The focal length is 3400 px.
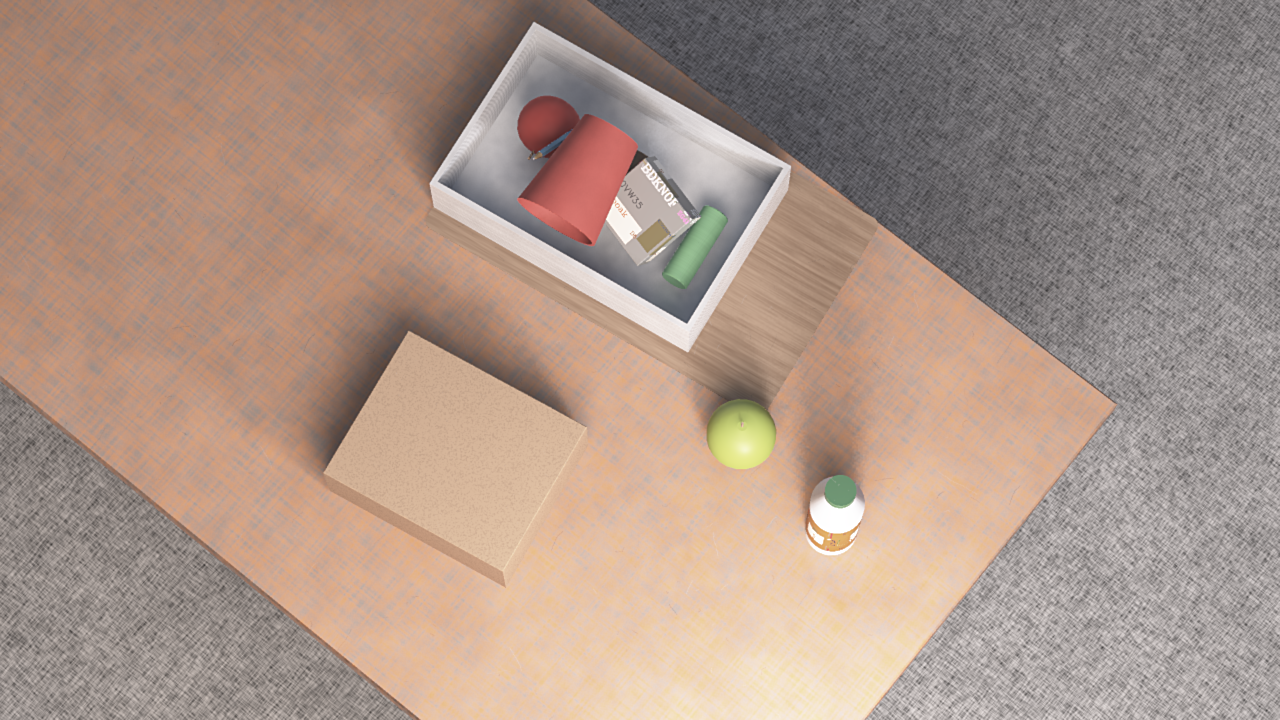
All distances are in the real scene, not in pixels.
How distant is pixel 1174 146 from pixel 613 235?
95.9 cm

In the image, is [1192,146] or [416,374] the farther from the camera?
[1192,146]

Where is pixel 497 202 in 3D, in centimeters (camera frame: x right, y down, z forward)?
(-14.5, -16.0, 345.5)

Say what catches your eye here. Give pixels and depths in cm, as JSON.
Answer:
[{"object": "box", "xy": [456, 458], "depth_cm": 330.8}, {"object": "bottle", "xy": [834, 515], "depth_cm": 323.3}]

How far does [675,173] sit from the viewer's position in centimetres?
346.4

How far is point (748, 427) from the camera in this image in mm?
3329

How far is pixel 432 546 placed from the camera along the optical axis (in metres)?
3.358

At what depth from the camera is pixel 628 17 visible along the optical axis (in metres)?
4.160

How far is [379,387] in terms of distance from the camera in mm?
3327

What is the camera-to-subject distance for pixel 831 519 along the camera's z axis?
3.239 metres

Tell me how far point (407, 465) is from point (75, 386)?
0.362m

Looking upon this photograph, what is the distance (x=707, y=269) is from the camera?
343.6 centimetres

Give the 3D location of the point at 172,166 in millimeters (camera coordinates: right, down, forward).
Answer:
(-477, -197, 3470)

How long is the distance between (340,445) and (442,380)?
0.118m

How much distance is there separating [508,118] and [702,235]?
0.241 metres

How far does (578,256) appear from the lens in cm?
344.0
